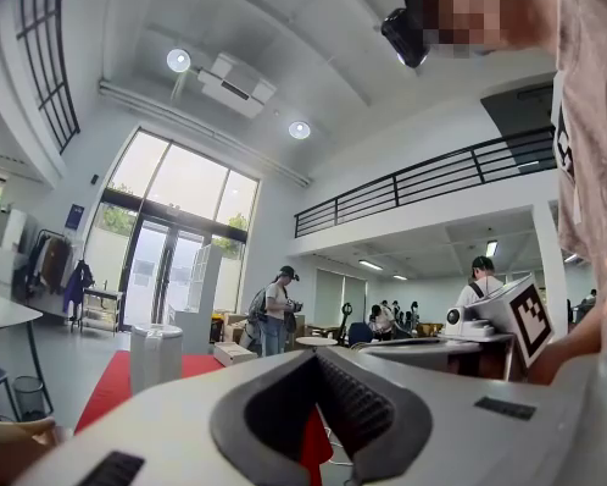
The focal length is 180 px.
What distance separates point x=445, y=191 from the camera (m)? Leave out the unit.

2.32

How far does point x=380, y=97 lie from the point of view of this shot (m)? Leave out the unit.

3.17

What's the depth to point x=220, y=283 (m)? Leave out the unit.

3.53

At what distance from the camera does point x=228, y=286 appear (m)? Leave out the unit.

3.63

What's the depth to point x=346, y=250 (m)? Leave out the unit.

4.26

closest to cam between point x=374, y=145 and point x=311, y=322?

point x=374, y=145

